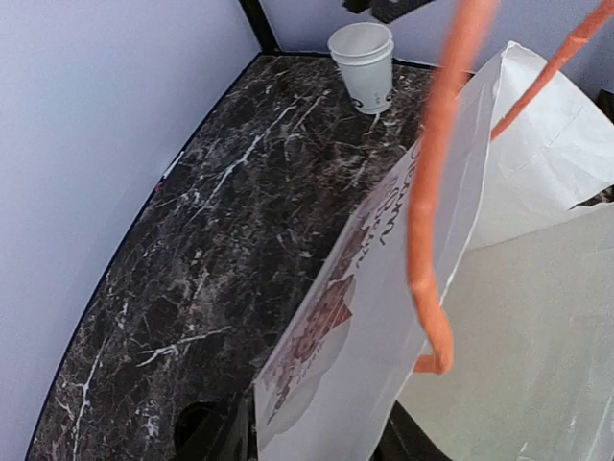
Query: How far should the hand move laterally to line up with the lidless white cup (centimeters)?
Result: 7.7cm right
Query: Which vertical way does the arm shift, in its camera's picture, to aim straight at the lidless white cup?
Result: Up
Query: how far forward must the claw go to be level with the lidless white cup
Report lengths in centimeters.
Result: Around 38.4cm
